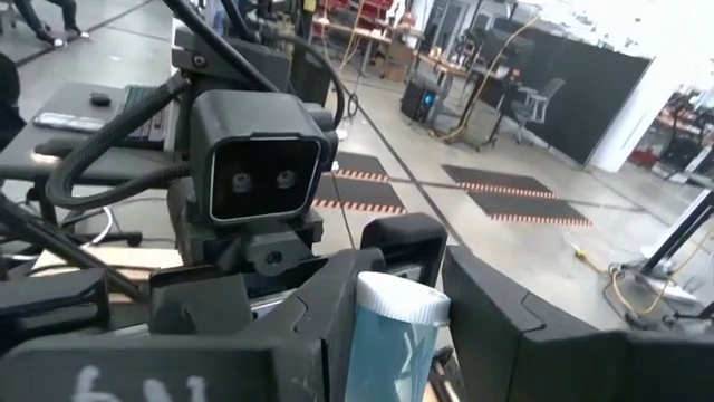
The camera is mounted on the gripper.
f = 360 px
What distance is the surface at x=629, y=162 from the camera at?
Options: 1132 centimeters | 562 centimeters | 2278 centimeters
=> 562 centimeters
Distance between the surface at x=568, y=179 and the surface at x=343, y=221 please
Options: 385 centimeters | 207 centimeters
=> 385 centimeters
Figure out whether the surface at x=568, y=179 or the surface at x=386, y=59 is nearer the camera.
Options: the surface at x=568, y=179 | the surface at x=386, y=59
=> the surface at x=568, y=179
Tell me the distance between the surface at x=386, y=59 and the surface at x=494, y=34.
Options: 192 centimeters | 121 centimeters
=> 192 centimeters
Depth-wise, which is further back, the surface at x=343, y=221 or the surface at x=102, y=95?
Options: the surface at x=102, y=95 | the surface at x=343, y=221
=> the surface at x=343, y=221
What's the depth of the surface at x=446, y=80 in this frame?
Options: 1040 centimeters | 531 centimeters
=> 531 centimeters
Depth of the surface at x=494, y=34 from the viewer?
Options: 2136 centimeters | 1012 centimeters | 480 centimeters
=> 480 centimeters
